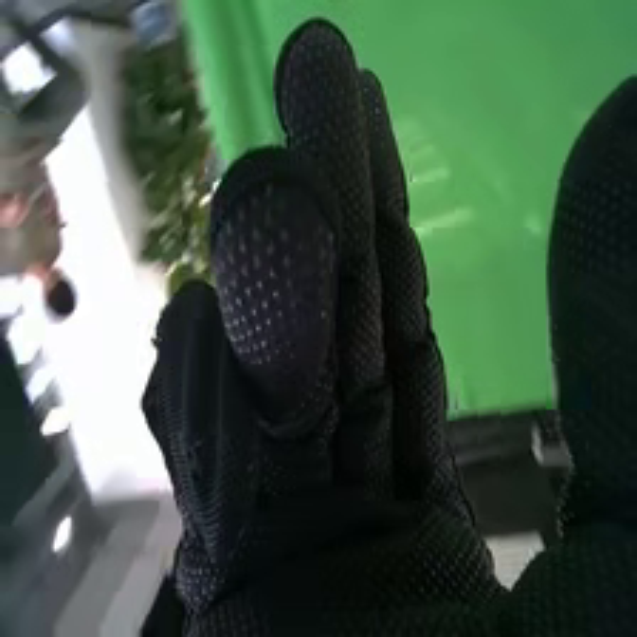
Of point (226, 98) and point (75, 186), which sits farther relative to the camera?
point (75, 186)

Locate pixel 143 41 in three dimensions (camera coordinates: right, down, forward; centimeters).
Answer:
(-141.8, -123.2, 253.6)

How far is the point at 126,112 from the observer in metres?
2.605

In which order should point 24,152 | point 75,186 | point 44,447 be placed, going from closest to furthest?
point 44,447 < point 24,152 < point 75,186

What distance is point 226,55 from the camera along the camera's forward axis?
1.261 m

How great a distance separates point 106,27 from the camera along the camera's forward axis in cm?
244.0

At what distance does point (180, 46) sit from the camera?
255.9 cm

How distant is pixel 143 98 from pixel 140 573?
86.68 inches

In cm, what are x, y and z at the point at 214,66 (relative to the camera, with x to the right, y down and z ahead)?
(-42.2, -55.3, 126.0)

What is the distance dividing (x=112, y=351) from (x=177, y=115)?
4.261 feet

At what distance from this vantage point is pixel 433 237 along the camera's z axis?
1233mm

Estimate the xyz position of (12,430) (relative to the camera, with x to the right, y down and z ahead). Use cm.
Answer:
(-63.7, 13.3, 65.8)

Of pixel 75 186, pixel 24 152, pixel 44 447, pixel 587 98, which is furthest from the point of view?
pixel 75 186

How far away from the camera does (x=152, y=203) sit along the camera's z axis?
273.5 centimetres

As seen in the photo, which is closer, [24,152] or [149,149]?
[24,152]

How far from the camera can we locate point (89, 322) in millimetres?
2758

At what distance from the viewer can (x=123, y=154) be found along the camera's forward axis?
261.0 centimetres

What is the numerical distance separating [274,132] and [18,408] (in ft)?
3.110

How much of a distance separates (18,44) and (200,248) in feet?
4.551

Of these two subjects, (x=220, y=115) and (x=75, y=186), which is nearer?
(x=220, y=115)

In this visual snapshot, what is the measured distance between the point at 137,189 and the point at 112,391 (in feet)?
3.502

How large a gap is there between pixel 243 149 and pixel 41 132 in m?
1.348

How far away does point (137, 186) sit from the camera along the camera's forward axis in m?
2.711
